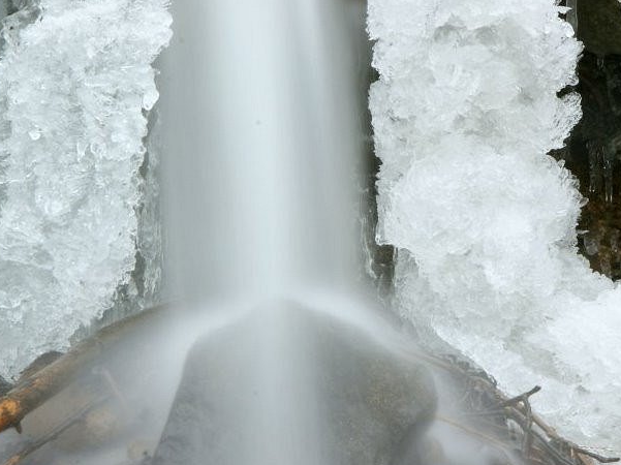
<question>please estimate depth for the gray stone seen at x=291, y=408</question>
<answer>It's roughly 1753 mm from the lens.</answer>
